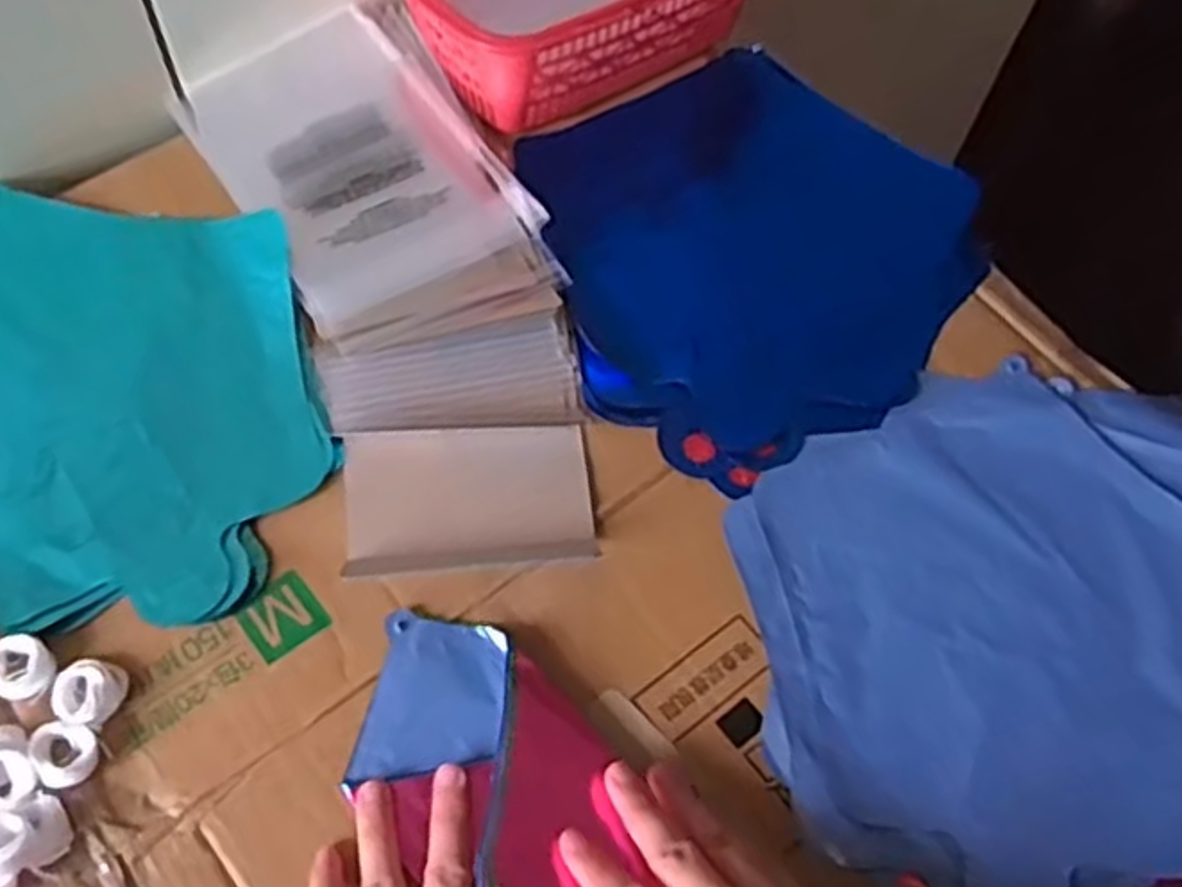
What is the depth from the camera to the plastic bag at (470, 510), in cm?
49.3
